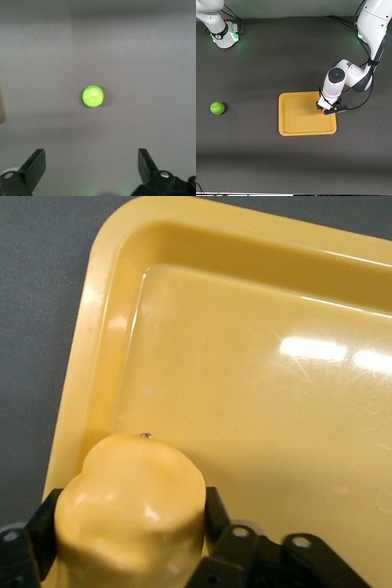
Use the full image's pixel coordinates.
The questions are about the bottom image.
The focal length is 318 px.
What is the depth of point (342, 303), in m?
0.18
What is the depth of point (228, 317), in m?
0.18
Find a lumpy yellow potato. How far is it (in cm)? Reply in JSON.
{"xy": [132, 509], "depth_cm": 13.0}
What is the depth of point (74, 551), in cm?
12.6
